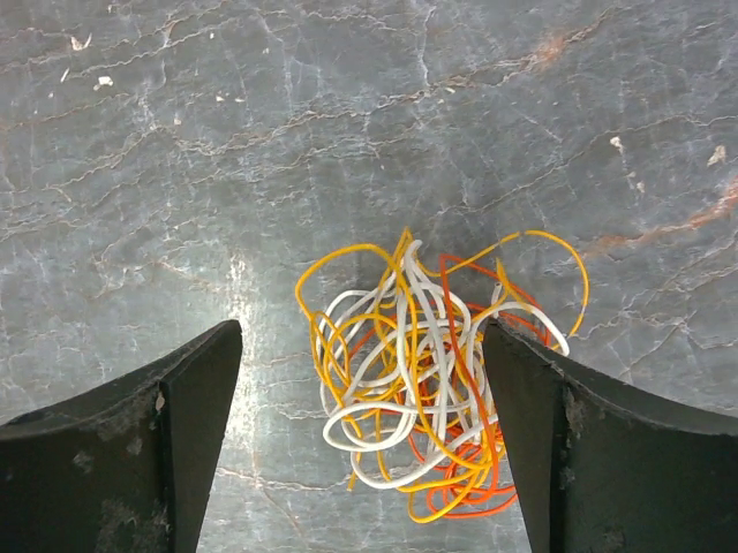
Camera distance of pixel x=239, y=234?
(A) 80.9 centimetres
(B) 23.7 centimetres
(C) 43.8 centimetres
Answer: (B)
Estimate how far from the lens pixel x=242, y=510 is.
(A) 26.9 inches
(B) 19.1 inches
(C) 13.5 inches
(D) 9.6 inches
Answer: (D)
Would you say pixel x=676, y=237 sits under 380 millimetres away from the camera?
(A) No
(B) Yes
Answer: (B)
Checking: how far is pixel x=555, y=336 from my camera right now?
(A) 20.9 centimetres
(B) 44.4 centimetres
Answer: (A)
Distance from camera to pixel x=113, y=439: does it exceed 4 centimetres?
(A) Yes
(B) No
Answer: (A)
